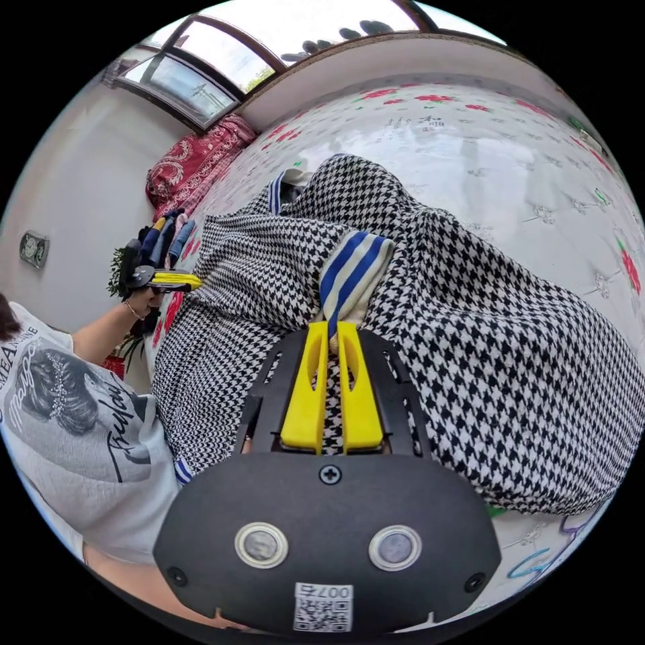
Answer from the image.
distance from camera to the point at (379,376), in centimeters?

It's about 8 centimeters away.

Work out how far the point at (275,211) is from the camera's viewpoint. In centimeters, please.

About 29 centimeters from the camera.

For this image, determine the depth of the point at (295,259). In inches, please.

The point at (295,259) sits about 8 inches away.

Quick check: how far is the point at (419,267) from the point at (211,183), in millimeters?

1700 millimeters

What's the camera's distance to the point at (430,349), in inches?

Its depth is about 5 inches.

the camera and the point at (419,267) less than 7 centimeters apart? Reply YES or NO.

NO

